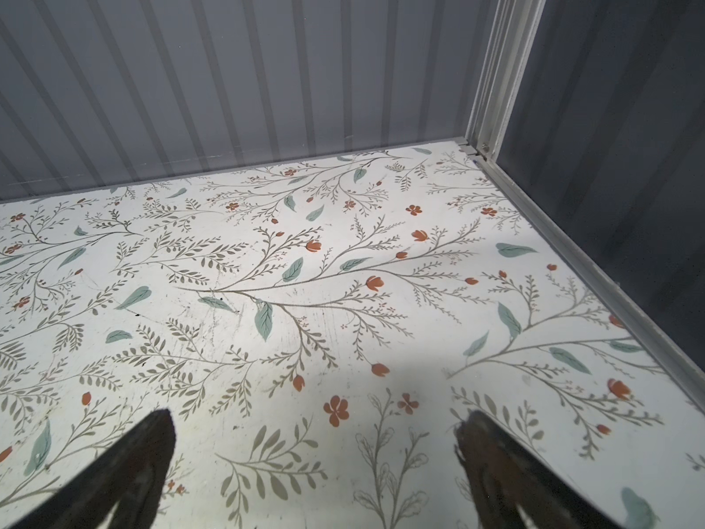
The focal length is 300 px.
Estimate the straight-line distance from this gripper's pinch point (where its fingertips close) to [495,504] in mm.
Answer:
52

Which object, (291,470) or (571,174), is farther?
(571,174)

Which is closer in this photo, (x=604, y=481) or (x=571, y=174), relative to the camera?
(x=604, y=481)

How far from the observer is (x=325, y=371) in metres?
0.209

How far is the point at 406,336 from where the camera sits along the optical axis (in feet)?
0.747

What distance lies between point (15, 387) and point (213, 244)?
18.4 centimetres

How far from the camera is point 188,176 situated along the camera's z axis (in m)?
0.426

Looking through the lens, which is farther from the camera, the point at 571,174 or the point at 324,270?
the point at 571,174

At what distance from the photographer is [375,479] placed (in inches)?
6.64

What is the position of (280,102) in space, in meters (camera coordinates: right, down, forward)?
(-0.101, -0.211, 0.398)

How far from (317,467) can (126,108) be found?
0.461 metres

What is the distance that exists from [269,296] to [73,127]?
0.392 m

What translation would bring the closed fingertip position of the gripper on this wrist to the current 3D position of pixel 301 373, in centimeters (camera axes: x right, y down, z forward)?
(-2.5, 2.4, 11.4)

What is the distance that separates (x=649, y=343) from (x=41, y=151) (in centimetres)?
69.6

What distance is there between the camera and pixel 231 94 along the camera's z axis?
37.9 cm

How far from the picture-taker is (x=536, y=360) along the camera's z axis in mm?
216

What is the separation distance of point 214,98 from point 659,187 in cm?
47.0

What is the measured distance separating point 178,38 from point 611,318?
19.63 inches

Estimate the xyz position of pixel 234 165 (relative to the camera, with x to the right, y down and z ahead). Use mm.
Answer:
(-187, -146, 442)

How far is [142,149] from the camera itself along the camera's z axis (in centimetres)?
40.0

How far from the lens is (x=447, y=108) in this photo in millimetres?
448

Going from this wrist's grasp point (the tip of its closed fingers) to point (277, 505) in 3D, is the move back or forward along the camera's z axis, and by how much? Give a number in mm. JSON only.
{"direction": "forward", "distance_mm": 65}

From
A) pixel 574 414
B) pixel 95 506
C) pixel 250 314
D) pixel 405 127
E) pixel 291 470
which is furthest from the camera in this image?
pixel 405 127

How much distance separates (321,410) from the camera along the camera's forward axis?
7.55 inches

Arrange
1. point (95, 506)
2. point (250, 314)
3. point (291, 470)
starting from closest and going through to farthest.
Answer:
point (95, 506)
point (291, 470)
point (250, 314)

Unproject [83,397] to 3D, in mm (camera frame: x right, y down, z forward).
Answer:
(-195, 90, 193)

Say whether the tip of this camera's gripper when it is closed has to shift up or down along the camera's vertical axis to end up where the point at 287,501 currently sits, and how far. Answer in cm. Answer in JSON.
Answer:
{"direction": "down", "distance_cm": 7.2}
